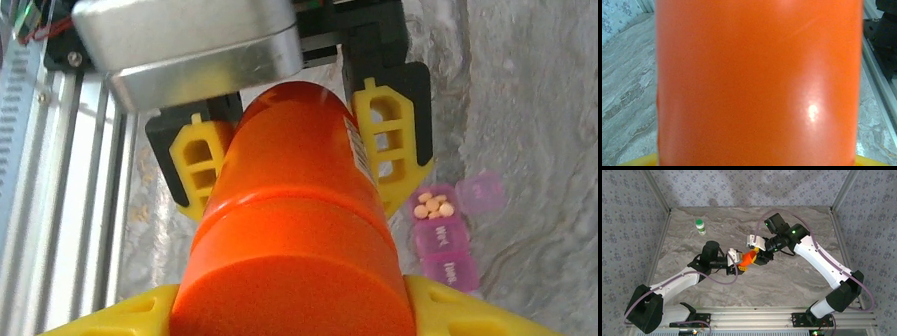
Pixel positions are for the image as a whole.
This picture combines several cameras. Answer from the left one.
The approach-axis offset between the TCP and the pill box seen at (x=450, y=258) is 173 millimeters.
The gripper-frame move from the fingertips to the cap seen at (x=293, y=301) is 0 millimeters right, 21 millimeters up and 20 millimeters back.
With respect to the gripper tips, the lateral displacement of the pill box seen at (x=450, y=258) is 131 millimeters right.
